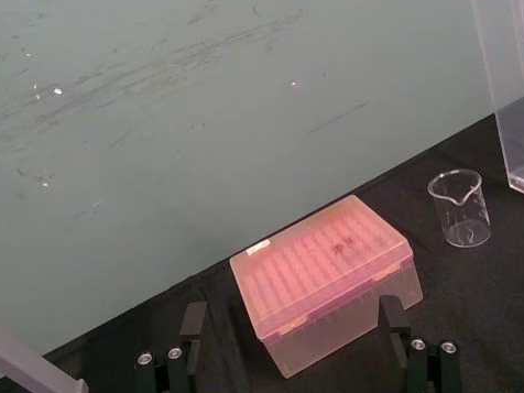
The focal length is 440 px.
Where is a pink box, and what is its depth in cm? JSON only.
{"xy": [319, 271], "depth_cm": 30.5}
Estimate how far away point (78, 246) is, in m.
0.64
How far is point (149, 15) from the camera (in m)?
0.58
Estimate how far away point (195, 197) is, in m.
0.68
